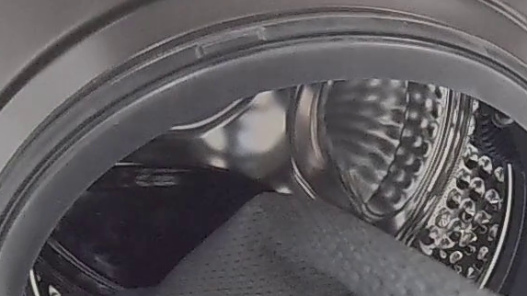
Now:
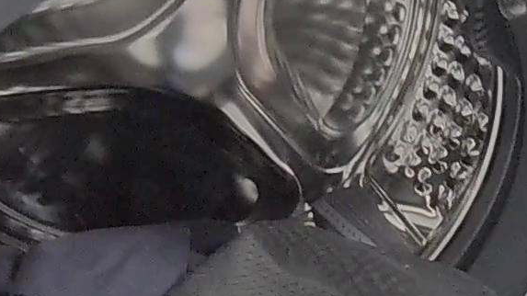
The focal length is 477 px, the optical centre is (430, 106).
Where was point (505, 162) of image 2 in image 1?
[516, 241]
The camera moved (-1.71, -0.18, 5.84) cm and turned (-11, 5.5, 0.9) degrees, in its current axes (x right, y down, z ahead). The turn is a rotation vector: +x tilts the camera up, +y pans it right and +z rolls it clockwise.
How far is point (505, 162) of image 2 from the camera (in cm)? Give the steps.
Match in image 1: (516, 241)
Lens distortion: small
Without the rotation = (516, 241) rotated by (11, -5.5, -0.9) degrees = (468, 144)
Parallax in x = 468 − 505 = -37 px
Pixels from centre = 468 − 430 = 38 px
Depth = (focal length × move right − pixels from centre × move ahead) / parallax = (477 × (-1.71) − 38 × 5.84) / (-37) = (-815.67 − 221.92) / (-37) = -1037.59 / (-37) = 28.0 cm
